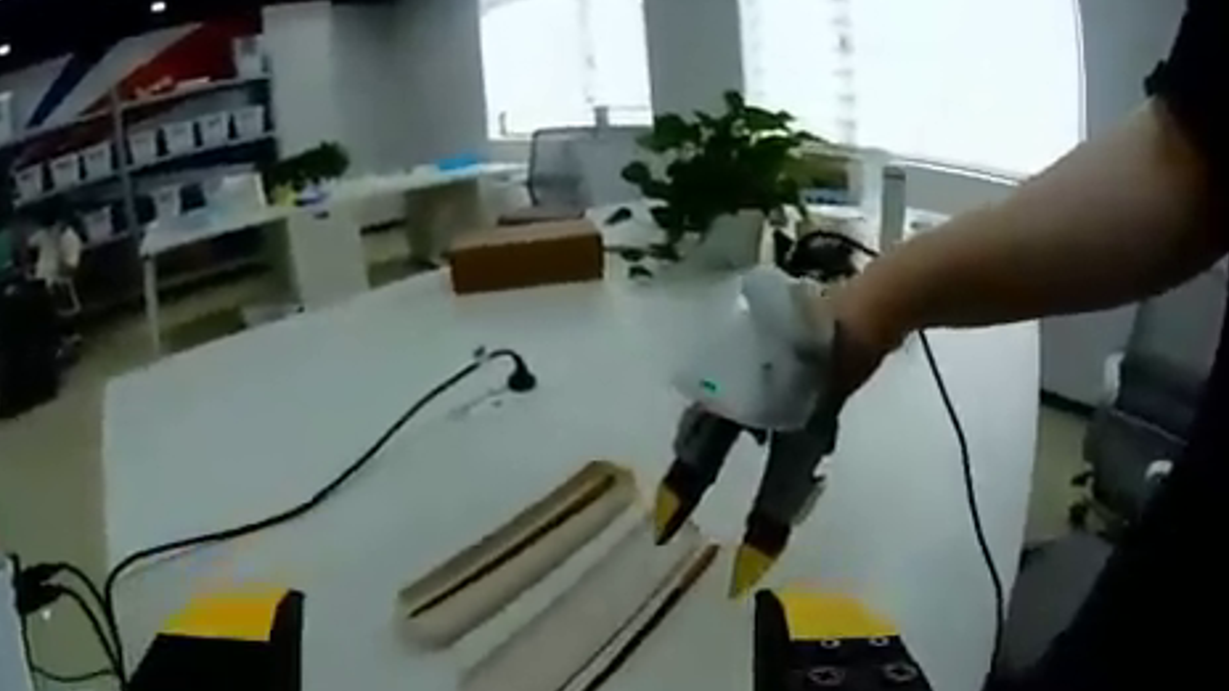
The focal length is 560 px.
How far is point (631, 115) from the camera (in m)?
3.254
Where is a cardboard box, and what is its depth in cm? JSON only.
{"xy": [517, 255], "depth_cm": 107.7}
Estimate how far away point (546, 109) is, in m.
3.808
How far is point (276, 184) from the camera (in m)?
3.065
